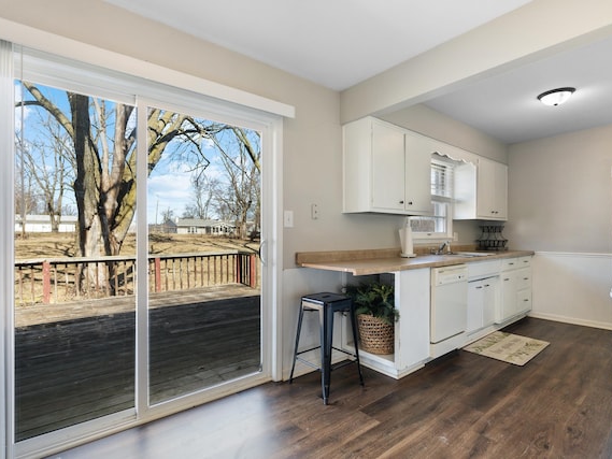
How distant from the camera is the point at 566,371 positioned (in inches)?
109

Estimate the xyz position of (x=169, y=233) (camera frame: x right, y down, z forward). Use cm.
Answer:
(-87, 3, 212)

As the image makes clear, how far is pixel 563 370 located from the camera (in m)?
2.78

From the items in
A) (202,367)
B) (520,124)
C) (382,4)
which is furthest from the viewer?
(520,124)

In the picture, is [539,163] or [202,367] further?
[539,163]

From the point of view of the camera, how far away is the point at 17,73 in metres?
1.54

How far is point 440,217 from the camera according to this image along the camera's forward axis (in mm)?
4233

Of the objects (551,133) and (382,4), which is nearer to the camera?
(382,4)

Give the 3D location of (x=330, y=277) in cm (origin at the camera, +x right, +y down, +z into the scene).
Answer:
(21, 41, 289)

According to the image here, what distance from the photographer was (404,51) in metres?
2.34

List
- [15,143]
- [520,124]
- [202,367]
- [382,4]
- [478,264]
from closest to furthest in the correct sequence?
[15,143], [382,4], [202,367], [478,264], [520,124]

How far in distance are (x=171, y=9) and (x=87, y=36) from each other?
469 millimetres

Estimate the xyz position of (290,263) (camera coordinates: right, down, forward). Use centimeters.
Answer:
(-12, 27, 263)

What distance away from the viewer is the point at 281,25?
204cm

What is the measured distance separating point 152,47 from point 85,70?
0.41 m

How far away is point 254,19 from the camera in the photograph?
1.99 m

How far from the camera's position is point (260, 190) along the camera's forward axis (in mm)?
2539

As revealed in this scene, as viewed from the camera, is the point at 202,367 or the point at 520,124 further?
the point at 520,124

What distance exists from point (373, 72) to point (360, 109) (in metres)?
0.30

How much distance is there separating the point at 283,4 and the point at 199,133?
3.04 ft

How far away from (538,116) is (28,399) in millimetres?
5045

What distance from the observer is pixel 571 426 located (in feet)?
6.52

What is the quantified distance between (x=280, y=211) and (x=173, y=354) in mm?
1249
